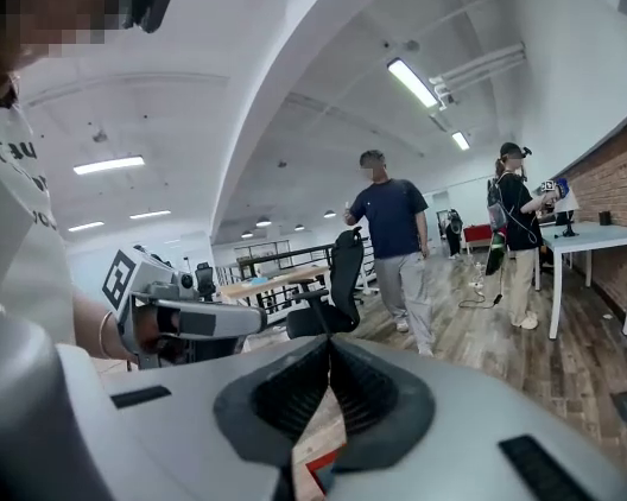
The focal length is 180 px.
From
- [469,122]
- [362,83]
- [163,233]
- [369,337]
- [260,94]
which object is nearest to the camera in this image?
[260,94]

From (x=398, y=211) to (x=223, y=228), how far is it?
5.469 meters

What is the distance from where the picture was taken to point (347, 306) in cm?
133.0

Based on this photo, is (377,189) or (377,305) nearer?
(377,189)

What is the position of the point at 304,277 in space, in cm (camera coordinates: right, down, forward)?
(-10.0, 29.4, 196.2)

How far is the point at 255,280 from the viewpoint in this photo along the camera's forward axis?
6.179ft

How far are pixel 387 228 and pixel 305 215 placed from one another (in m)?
4.306

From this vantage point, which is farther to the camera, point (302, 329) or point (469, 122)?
point (469, 122)

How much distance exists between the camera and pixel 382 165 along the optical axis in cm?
136.7

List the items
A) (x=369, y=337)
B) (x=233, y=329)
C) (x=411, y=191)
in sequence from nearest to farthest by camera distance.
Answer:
(x=233, y=329)
(x=411, y=191)
(x=369, y=337)

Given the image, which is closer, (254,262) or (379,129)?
(254,262)

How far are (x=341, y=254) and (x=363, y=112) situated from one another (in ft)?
9.430

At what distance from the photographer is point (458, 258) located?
12.810 ft

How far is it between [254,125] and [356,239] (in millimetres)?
1313

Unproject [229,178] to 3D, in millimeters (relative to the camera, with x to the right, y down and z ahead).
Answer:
(-1148, -967, 2257)

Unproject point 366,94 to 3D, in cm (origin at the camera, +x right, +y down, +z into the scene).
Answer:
(80.3, -254.3, 227.8)

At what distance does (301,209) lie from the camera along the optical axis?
217.21 inches

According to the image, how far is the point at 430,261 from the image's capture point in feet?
14.416

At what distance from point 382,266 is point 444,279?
218.5 centimetres

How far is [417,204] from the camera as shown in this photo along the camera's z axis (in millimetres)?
1319

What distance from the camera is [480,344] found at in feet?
3.298

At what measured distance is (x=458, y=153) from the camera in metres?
3.955

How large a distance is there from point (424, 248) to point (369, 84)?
2624 millimetres
